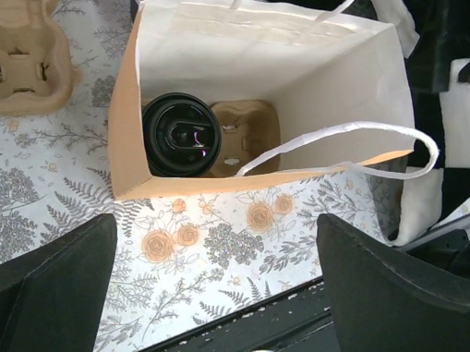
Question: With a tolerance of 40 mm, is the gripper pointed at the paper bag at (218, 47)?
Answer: No

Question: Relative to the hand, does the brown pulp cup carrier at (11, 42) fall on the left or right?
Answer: Left

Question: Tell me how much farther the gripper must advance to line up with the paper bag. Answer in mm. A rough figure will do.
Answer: 219 mm

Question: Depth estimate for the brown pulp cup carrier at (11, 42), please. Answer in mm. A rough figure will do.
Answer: 431 mm

